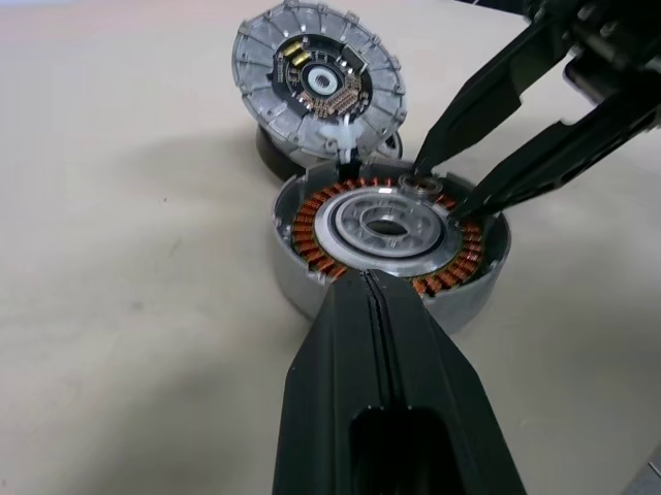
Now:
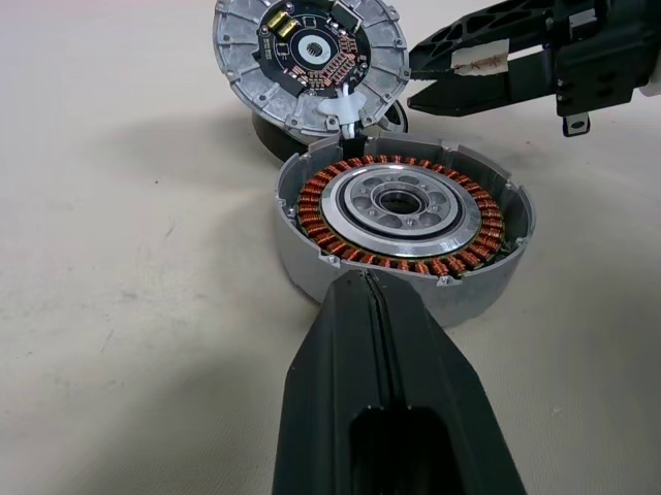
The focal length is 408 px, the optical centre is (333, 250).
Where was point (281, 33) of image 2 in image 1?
[294, 62]
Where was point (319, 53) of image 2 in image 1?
[326, 85]
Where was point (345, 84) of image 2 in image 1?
[346, 114]
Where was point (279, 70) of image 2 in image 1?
[287, 93]
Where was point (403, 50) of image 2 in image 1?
[401, 95]
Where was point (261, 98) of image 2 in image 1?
[269, 113]
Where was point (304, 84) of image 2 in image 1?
[309, 108]
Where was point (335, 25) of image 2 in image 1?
[343, 64]
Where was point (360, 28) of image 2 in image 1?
[366, 70]
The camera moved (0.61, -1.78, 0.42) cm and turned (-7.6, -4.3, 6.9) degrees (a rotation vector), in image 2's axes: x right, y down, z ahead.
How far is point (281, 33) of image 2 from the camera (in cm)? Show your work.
Same point in image 1: (294, 62)
Lens distortion: small
With the camera's turn undone = (294, 62) rotated by (7.6, 4.3, -6.9) degrees = (296, -2)
Disparity in y = -2 - 33 = -35 px
Pixels from centre = -2 - 250 = -252 px
Depth = (focal length * move down - pixels from centre * move ahead) / disparity = (408 * (-1.78) - (-252) * 0.42) / (-35) = (-726.24 - (-105.84)) / (-35) = -620.4 / (-35) = 17.7 cm
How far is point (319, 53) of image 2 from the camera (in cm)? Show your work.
Same point in image 1: (326, 85)
Lens distortion: small
With the camera's turn undone = (326, 85) rotated by (7.6, 4.3, -6.9) degrees = (333, 19)
Disparity in y = 19 - 53 = -34 px
Pixels from centre = 19 - 250 = -231 px
Depth = (focal length * move down - pixels from centre * move ahead) / disparity = (408 * (-1.78) - (-231) * 0.42) / (-34) = (-726.24 - (-97.02)) / (-34) = -629.22 / (-34) = 18.5 cm
